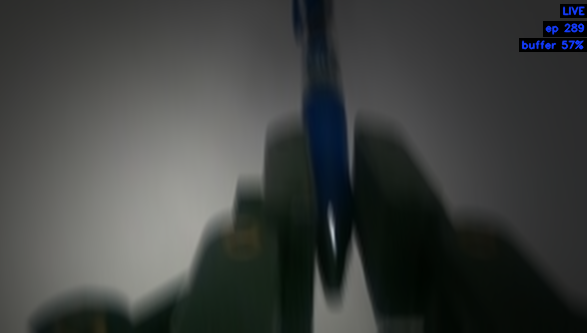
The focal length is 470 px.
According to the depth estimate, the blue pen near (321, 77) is 11.1 centimetres from the camera.
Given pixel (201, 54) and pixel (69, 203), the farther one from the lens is pixel (201, 54).
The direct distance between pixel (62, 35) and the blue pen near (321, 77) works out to 13.9 centimetres.
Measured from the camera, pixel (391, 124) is 17.9 centimetres away.
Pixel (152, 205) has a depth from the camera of 16.0 centimetres.
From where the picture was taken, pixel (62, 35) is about 19.3 centimetres away.
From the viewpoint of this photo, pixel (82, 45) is 19.1 centimetres away.
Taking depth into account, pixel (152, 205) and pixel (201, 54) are 7.0 centimetres apart.
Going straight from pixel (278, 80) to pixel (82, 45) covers 8.5 centimetres.
